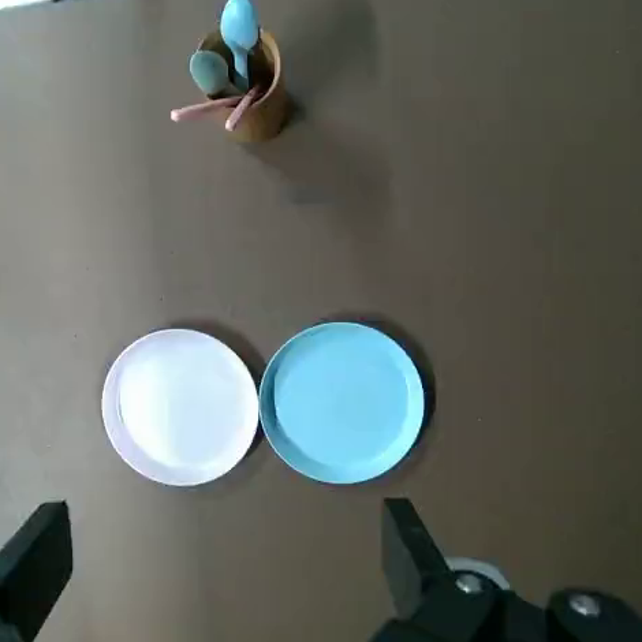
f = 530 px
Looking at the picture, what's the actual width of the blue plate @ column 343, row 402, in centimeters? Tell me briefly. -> The width across the blue plate @ column 343, row 402 works out to 18.6 centimeters.
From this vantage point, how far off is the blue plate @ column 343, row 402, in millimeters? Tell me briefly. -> From the viewpoint of this photo, the blue plate @ column 343, row 402 is 603 millimeters away.
